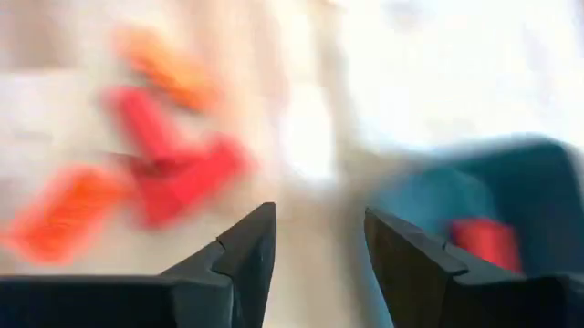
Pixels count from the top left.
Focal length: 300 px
[request] How far are the pincers' tips from the red blocks located at (182, 173)?
[A] 12.5cm
[B] 8.6cm
[reply] [A] 12.5cm
